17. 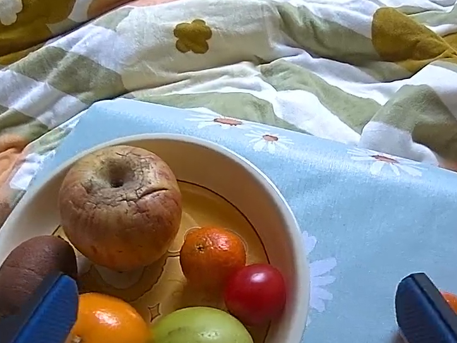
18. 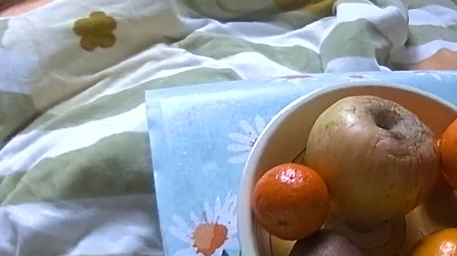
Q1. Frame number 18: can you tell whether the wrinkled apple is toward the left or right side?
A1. Right

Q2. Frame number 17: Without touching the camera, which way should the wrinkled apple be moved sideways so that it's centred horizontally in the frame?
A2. Right

